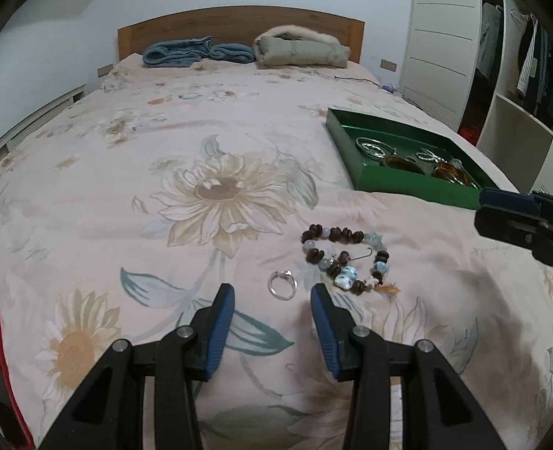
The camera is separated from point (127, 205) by 7.2 in.
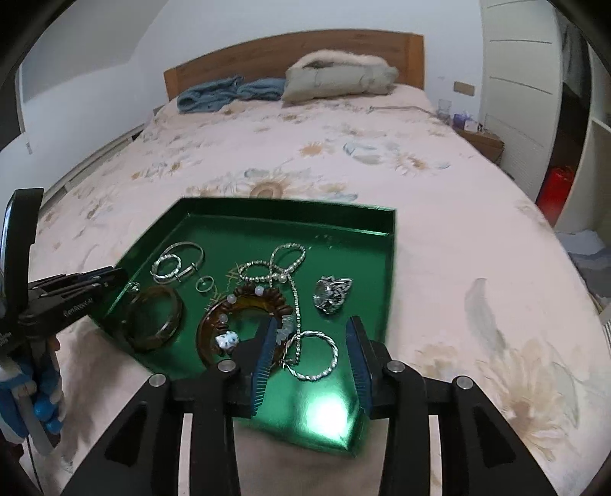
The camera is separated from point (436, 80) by 40.8 in.
